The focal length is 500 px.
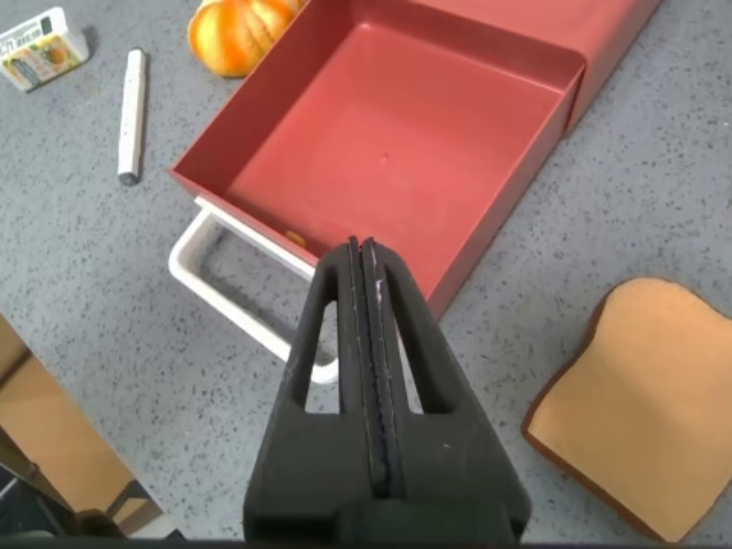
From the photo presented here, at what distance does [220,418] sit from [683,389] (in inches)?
10.19

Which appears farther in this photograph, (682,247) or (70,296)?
(70,296)

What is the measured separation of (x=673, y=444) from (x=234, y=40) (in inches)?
15.69

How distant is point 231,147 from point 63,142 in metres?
0.20

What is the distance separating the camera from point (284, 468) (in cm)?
6.9

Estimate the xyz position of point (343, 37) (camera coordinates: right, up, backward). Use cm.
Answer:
(-1.8, 19.1, -39.9)

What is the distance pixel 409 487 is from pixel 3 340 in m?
1.39

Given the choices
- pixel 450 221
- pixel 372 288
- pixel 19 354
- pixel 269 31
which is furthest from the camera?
pixel 19 354

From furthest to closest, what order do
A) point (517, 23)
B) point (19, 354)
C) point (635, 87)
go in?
1. point (19, 354)
2. point (635, 87)
3. point (517, 23)

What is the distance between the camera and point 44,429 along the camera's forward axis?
44.52 inches

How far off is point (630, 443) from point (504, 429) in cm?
6.1

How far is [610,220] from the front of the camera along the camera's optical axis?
0.32m

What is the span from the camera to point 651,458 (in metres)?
0.25

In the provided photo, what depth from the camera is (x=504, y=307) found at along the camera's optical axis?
31.1 cm

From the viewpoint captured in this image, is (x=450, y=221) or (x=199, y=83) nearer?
(x=450, y=221)

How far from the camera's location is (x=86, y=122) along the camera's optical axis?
0.44 m

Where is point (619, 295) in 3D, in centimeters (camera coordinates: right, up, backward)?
(13.7, -1.1, -28.1)

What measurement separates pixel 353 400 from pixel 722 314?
0.867 feet

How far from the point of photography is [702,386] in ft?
0.84

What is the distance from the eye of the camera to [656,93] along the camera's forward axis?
350 mm

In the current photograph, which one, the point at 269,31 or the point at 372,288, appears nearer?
the point at 372,288

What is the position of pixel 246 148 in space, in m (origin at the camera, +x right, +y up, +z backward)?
(-0.091, 0.095, -0.368)

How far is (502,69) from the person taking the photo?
0.36 meters
